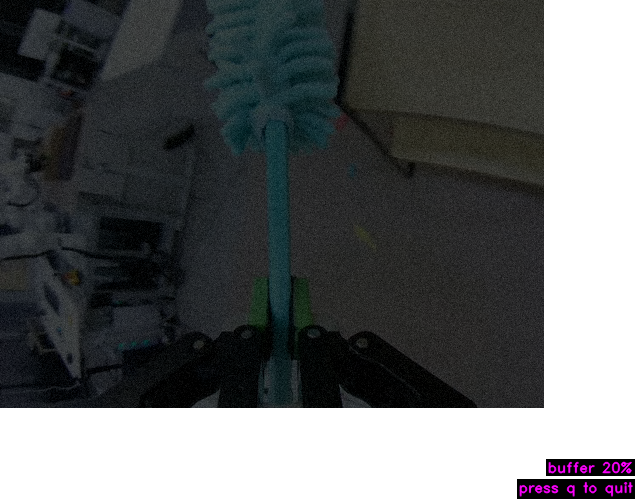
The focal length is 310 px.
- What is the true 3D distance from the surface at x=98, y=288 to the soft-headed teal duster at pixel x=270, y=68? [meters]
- approximately 1.96 m
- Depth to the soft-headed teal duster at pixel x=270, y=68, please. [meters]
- approximately 0.13 m
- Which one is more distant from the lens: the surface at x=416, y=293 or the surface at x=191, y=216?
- the surface at x=191, y=216
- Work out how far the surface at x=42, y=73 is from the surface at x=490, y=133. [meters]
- approximately 5.36 m
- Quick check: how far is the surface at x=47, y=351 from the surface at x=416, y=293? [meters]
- approximately 3.75 m
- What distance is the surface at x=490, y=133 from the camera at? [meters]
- approximately 0.33 m
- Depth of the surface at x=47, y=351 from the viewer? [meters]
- approximately 2.50 m
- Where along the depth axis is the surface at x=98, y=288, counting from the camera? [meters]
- approximately 1.65 m
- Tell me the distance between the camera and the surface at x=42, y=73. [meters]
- approximately 3.43 m
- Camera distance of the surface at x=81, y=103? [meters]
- approximately 3.93 m
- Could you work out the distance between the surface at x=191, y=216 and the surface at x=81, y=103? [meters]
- approximately 3.49 m
